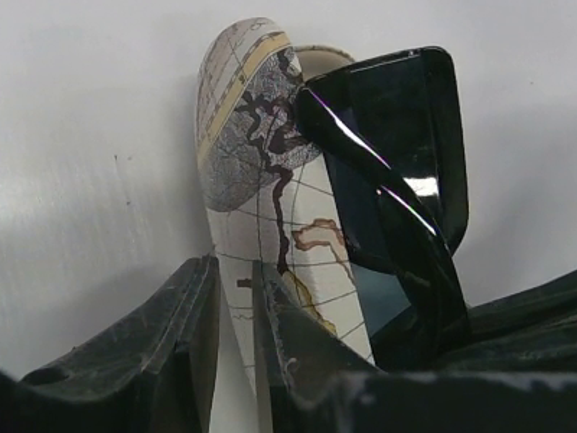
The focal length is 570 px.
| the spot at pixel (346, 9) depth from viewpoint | 24.8 centimeters |
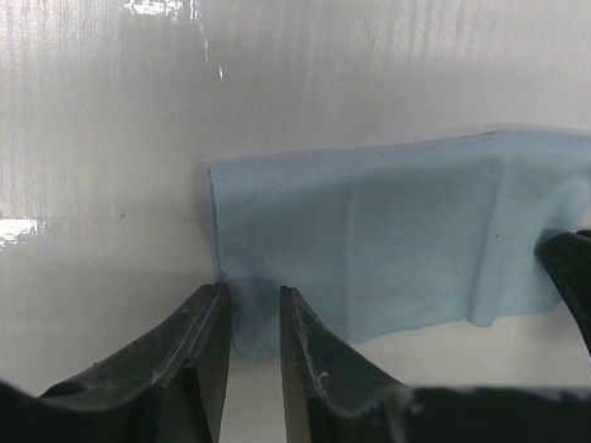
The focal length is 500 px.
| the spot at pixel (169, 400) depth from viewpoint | 6.9 centimeters |
